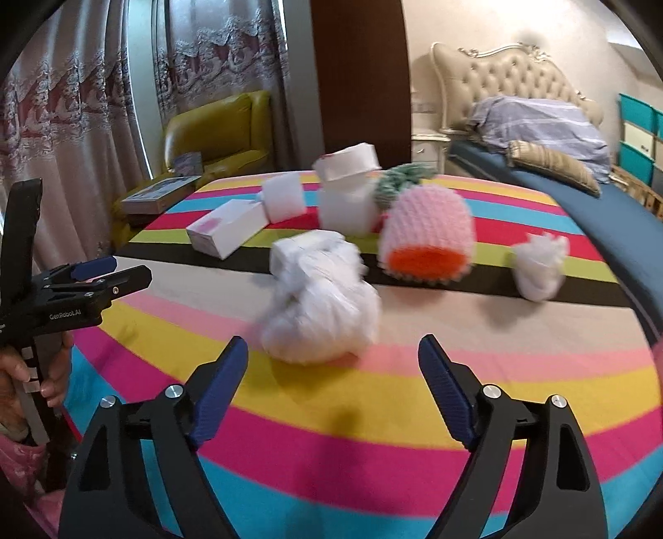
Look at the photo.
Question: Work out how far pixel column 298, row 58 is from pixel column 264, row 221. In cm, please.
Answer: 147.5

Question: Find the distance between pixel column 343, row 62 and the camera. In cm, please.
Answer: 55.0

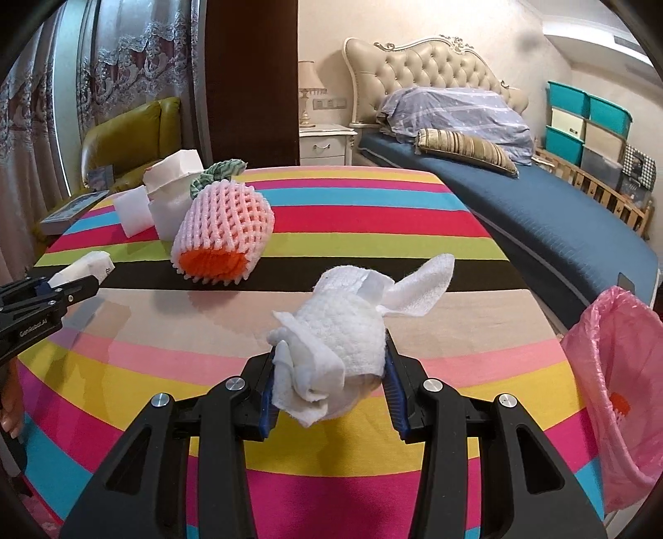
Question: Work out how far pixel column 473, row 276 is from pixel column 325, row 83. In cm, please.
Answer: 193.7

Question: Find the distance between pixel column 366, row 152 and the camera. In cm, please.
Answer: 167.8

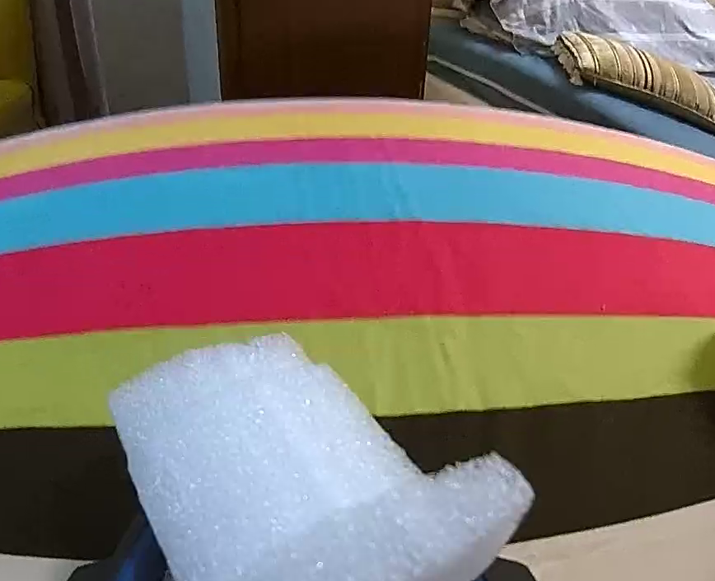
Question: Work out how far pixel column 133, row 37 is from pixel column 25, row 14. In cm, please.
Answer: 34.8

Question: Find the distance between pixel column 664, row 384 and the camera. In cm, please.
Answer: 17.3

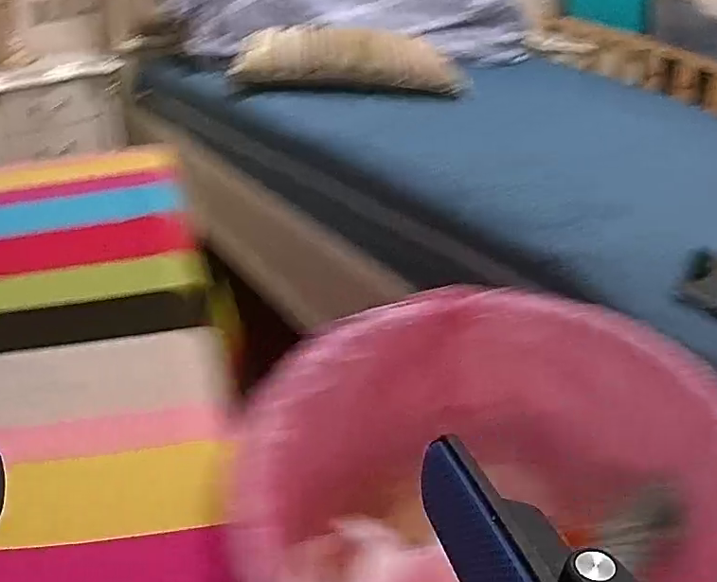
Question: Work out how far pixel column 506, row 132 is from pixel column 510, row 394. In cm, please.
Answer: 94.0

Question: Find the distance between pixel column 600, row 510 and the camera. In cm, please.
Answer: 31.0

